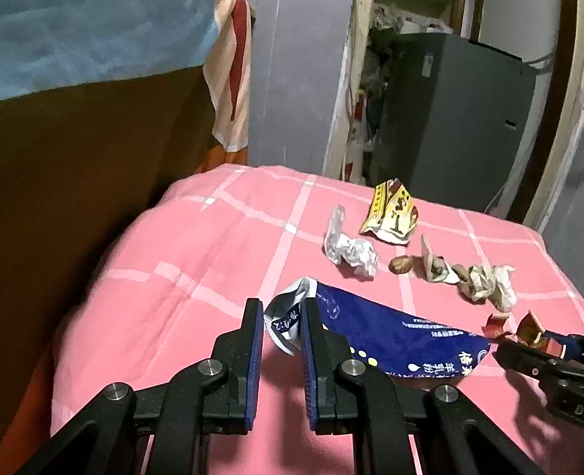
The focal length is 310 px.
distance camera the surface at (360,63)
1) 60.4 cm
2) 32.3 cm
1) 60.4 cm
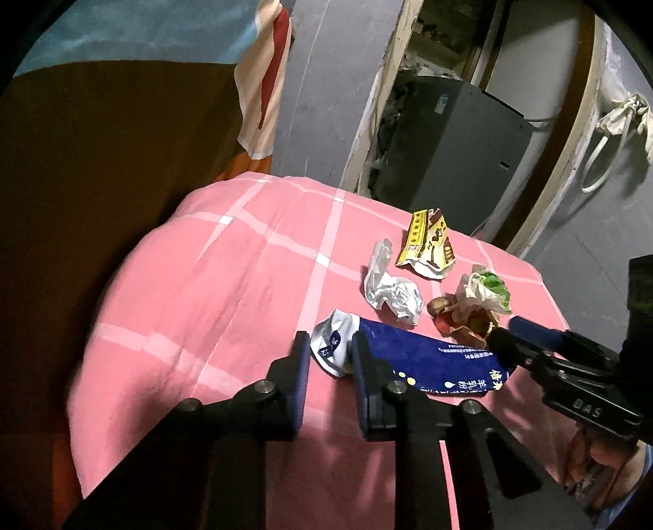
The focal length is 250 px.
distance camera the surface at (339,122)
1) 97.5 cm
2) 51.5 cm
2) 51.5 cm
